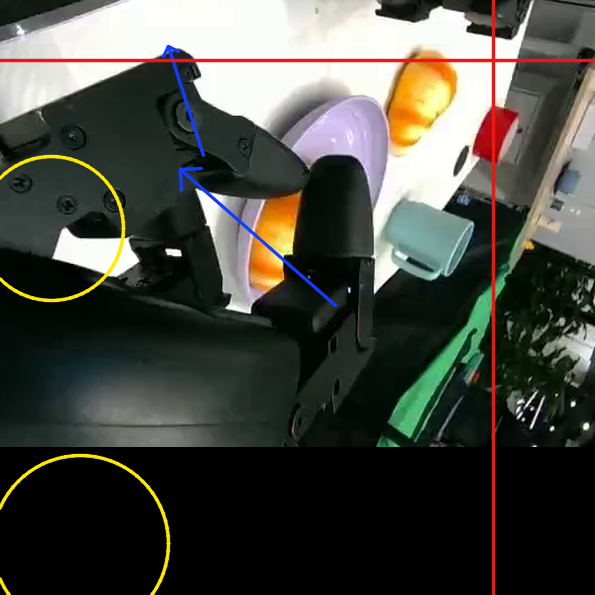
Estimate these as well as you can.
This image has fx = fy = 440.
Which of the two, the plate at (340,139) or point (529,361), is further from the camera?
point (529,361)
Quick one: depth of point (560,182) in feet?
7.2
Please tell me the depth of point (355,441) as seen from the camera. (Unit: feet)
2.7
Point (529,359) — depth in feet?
13.0
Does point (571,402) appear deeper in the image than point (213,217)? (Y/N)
Y.
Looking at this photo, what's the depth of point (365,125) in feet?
1.3
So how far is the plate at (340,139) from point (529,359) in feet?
14.4
